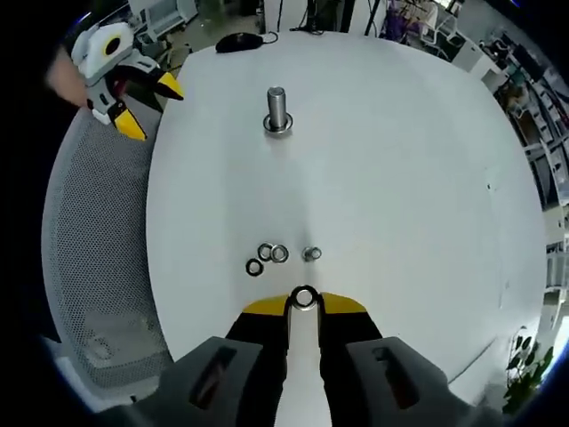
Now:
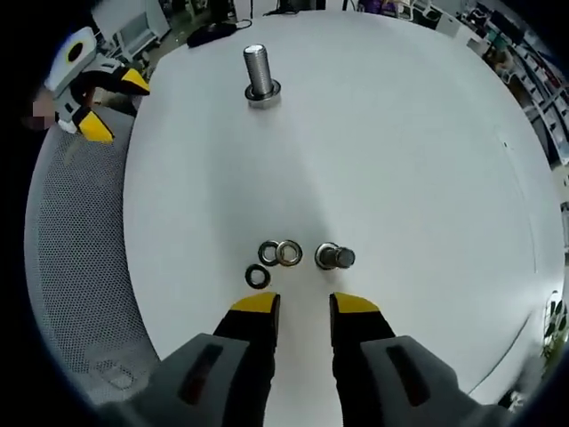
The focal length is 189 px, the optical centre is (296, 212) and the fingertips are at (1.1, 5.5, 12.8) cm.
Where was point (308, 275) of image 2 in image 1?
[292, 270]
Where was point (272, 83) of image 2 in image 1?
[286, 117]
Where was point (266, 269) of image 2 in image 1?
[261, 262]
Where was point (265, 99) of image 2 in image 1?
[279, 131]
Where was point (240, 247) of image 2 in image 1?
[244, 245]
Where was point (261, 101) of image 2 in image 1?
[276, 133]
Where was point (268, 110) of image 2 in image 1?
[280, 141]
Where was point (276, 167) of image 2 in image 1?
[279, 190]
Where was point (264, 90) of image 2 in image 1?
[279, 124]
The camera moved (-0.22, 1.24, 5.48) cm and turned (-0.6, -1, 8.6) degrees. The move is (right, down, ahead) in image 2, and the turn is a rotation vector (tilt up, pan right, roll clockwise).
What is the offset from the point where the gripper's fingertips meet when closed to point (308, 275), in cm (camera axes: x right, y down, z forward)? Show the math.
In image 1: (292, 270)
Lens distortion: small
Corrected for the turn = (292, 270) rotated by (0.6, 1, -8.6) degrees = (304, 268)
Shift in y = 268 − 275 = -7 px, too small to triangulate
Depth by eye ≈ 13.4 cm
Right of the camera = (x − centre x) × depth / focal length = (308 − 296) × 13.4 / 189 = 0.9 cm
Down from the camera = (y − centre y) × depth / focal length = (275 − 212) × 13.4 / 189 = 4.5 cm
From the fingertips = (right, down, depth) − fingertips = (0.9, 4.5, 13.4) − (1.1, 5.5, 12.8) = (-0.2, -1.0, 0.6) cm
Is that point where the fingertips would close? maybe
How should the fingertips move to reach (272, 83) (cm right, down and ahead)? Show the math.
In image 1: (286, 117)
Lens distortion: too large to triangulate
Depth by eye ≈ 14.8 cm
Right of the camera ≈ -2.3 cm
Down from the camera ≈ -12.4 cm
From the fingertips = (right, down, depth) − fingertips = (-2.3, -12.4, 14.8) − (1.1, 5.5, 12.8) = (-3.4, -17.9, 2.0) cm
Is that point where the fingertips would close? no
